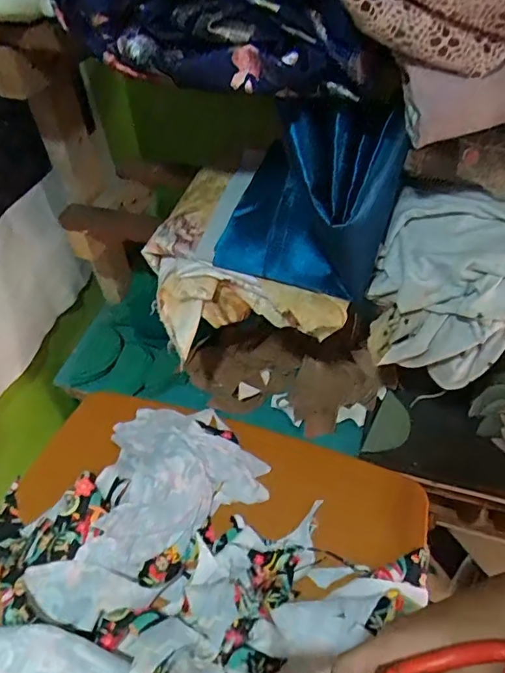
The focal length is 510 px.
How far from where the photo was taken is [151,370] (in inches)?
34.06

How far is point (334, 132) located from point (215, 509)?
0.431 m

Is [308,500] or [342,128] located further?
[308,500]

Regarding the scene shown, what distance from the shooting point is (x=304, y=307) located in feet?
1.870

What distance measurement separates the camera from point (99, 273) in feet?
2.898

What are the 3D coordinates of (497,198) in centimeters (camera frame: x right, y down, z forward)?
(25.6, -14.4, 53.6)

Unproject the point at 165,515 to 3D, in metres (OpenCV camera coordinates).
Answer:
(-0.098, 0.203, 0.579)

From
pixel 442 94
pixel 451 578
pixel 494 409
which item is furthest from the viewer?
pixel 451 578

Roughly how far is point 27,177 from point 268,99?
43.5 cm

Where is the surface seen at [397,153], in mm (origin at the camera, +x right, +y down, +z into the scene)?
(138, -173, 484)

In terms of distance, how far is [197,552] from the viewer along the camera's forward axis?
21.90 inches

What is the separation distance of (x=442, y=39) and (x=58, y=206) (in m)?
0.634

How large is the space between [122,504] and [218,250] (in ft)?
1.020

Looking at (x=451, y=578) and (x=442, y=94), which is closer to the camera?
(x=442, y=94)

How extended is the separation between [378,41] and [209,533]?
0.513 m

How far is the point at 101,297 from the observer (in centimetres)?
93.8

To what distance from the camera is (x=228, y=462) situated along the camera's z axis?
63.0 cm

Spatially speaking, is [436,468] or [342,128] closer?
[342,128]

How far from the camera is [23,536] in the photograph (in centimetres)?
57.9

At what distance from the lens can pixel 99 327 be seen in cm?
90.6

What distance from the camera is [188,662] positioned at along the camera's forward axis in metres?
0.474

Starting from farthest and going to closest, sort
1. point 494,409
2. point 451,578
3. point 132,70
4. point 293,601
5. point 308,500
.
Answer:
point 451,578 → point 494,409 → point 308,500 → point 293,601 → point 132,70

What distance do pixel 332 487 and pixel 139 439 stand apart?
0.816ft
